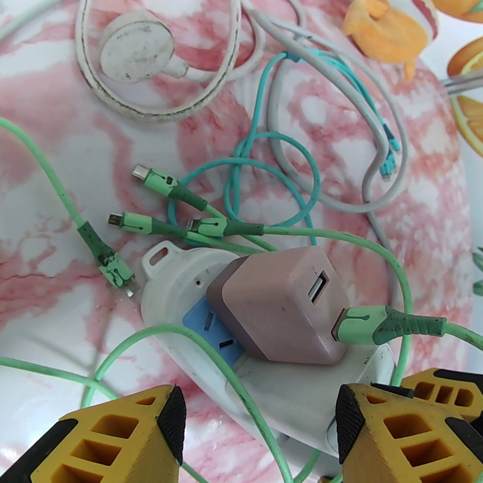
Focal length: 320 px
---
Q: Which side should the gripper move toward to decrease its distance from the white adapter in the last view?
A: Left.
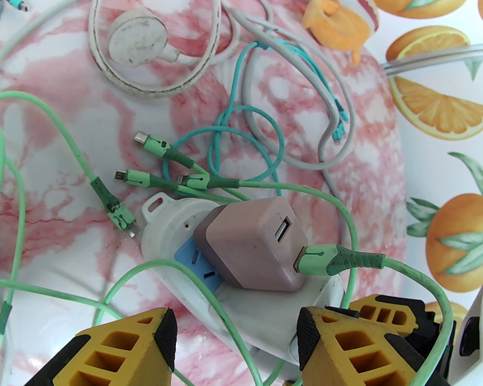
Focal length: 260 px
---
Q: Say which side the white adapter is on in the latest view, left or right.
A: Left.
